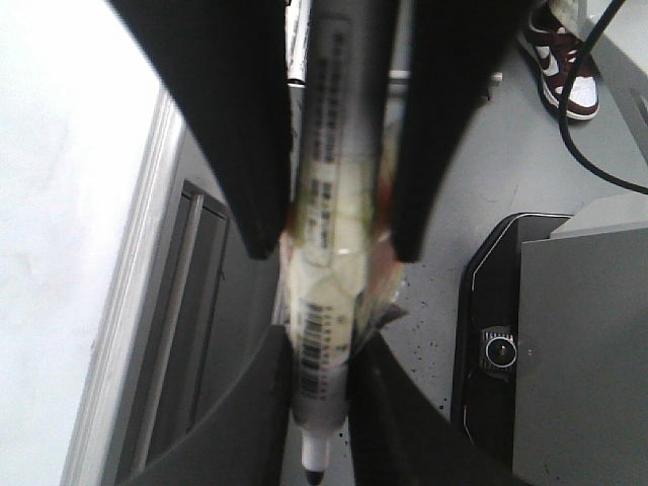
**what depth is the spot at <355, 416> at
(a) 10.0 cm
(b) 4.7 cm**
(a)

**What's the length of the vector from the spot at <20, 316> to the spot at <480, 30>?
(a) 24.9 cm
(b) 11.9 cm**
(a)

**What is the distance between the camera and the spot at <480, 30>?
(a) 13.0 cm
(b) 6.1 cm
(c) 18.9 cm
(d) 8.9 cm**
(b)

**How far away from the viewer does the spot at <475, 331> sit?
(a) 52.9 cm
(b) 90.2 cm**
(b)

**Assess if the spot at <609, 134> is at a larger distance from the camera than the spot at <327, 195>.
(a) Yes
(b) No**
(a)

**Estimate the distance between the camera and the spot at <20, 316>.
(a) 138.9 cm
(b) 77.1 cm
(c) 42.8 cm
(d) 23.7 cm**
(d)

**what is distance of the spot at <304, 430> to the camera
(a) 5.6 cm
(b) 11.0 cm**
(b)

